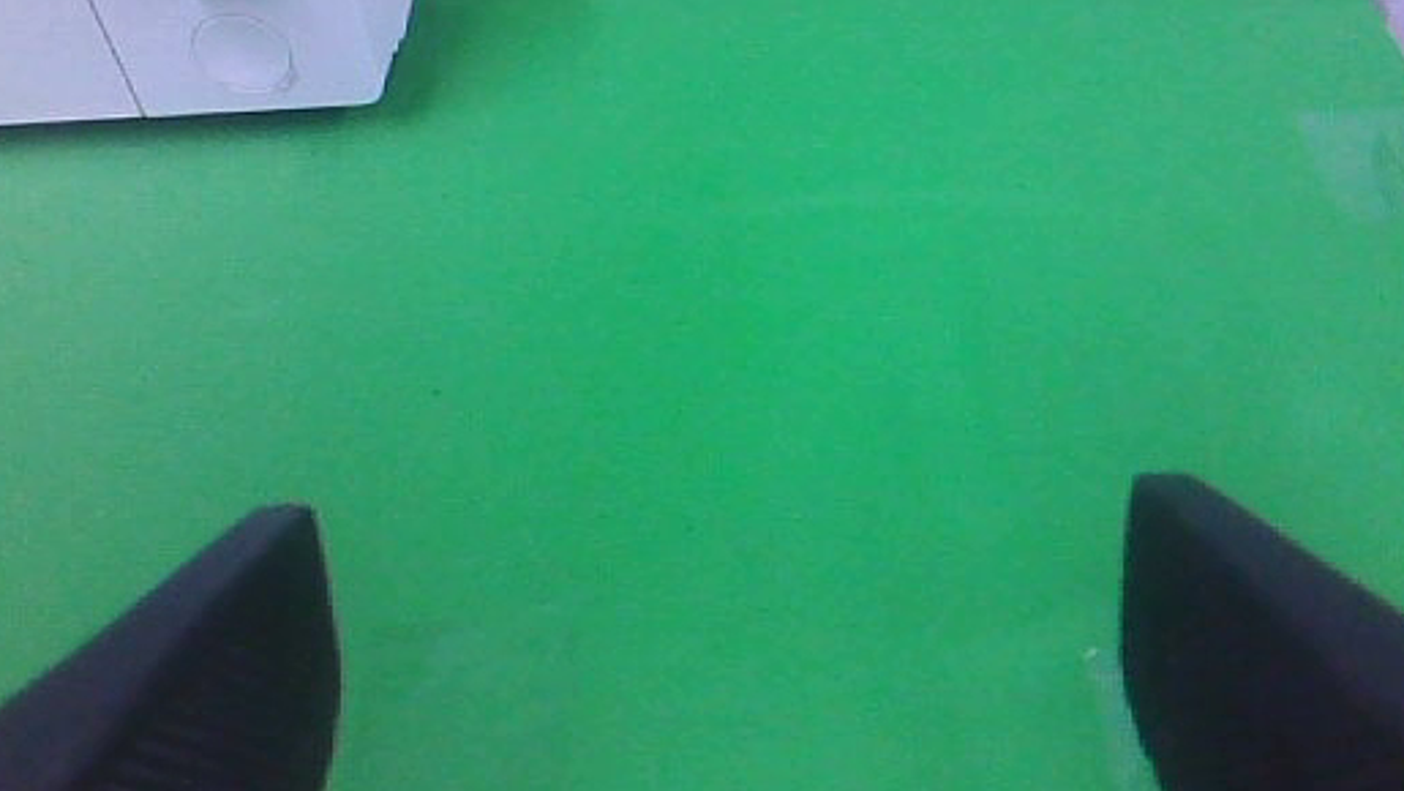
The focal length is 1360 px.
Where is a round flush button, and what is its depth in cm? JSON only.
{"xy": [241, 47], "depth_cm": 50.2}
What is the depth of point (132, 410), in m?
0.44
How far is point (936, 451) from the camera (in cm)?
43.1
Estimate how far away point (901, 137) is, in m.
0.54
